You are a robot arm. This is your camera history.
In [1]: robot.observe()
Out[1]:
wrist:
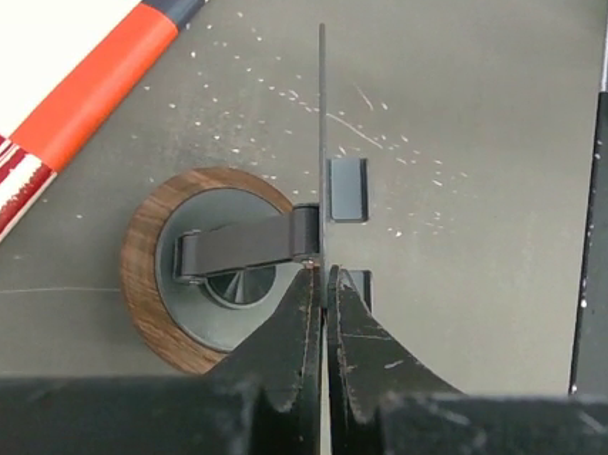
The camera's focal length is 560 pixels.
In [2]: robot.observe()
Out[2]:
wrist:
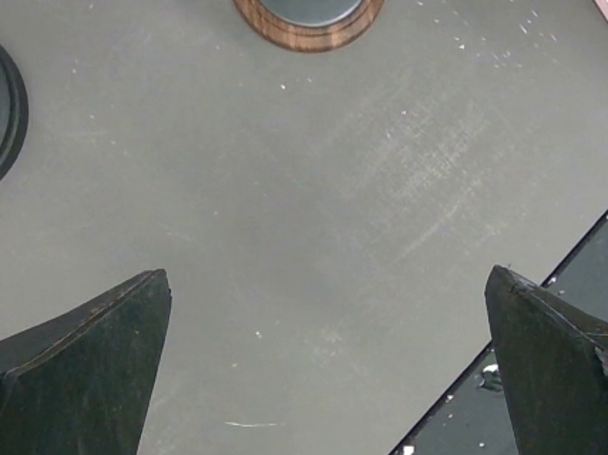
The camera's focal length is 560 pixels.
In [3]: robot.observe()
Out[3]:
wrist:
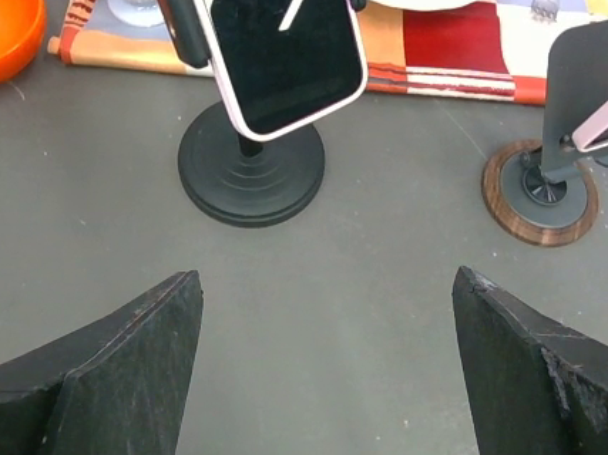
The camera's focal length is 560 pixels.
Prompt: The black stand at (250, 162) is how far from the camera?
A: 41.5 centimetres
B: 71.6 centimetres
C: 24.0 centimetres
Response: A: 41.5 centimetres

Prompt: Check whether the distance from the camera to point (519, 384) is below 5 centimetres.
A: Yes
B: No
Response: B: No

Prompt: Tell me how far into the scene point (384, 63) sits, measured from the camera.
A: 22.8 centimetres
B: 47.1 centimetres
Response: B: 47.1 centimetres

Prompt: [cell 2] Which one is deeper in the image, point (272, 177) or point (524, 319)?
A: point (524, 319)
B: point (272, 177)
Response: B: point (272, 177)

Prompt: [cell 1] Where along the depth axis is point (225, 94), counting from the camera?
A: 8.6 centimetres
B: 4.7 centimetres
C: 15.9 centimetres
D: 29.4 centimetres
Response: D: 29.4 centimetres

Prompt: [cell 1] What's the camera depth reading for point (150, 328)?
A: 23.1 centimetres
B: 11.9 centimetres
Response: A: 23.1 centimetres

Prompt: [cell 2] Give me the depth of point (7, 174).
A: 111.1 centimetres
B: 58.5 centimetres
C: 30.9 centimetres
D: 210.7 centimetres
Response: C: 30.9 centimetres

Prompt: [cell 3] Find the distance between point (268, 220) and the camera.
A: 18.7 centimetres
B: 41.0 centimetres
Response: B: 41.0 centimetres

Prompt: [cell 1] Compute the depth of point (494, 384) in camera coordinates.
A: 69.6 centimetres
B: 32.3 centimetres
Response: B: 32.3 centimetres

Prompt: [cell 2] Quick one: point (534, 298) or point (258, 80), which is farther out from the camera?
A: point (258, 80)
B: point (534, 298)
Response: A: point (258, 80)

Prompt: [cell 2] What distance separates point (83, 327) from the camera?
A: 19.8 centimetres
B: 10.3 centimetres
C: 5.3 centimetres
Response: B: 10.3 centimetres

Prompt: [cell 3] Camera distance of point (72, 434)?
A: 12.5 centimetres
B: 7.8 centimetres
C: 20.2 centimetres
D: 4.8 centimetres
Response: B: 7.8 centimetres

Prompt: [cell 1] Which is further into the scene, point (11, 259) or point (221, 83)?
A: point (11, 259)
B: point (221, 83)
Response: B: point (221, 83)

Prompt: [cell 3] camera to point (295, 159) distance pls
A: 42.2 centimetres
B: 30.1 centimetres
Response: A: 42.2 centimetres

